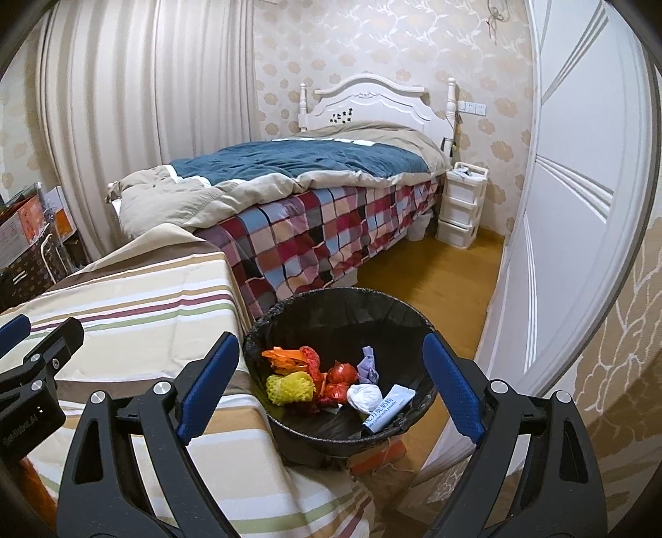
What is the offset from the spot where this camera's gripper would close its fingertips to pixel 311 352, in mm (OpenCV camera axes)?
(-34, 103, 270)

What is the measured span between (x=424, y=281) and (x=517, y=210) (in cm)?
108.0

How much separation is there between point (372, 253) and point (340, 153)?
1.715 feet

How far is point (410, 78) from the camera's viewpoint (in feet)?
5.266

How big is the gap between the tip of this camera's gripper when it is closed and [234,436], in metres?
0.126

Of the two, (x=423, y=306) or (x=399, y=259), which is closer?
(x=423, y=306)

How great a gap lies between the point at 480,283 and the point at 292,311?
1.346 meters

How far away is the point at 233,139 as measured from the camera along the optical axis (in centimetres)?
210.2

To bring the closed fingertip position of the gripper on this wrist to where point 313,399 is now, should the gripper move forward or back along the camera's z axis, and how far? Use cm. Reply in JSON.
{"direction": "forward", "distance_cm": 20.1}

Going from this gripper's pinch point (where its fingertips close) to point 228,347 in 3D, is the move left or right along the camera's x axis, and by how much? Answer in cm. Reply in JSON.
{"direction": "left", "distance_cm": 4.5}

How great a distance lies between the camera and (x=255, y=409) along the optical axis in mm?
183

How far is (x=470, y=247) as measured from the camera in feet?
5.630

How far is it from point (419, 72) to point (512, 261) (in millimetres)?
1684

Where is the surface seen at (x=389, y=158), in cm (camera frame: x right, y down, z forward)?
(26.8, -51.0, 110.4)

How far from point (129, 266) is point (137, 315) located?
162 millimetres

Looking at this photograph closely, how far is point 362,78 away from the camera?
5.911ft

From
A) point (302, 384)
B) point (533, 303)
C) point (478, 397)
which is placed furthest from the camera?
point (533, 303)

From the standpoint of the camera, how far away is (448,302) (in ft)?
4.032

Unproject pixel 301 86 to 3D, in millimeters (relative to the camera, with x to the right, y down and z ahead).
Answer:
(-316, -1892, 2171)

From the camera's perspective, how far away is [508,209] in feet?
5.326

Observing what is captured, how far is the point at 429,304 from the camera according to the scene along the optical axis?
1224 millimetres

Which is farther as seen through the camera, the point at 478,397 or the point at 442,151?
the point at 442,151

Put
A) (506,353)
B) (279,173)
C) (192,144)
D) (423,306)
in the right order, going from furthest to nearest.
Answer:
(192,144) > (423,306) > (279,173) > (506,353)

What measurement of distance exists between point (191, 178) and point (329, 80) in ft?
6.829

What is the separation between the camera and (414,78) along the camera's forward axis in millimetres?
1582

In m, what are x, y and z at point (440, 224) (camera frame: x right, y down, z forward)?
(0.788, -0.309, 1.731)

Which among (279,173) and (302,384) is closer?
(302,384)
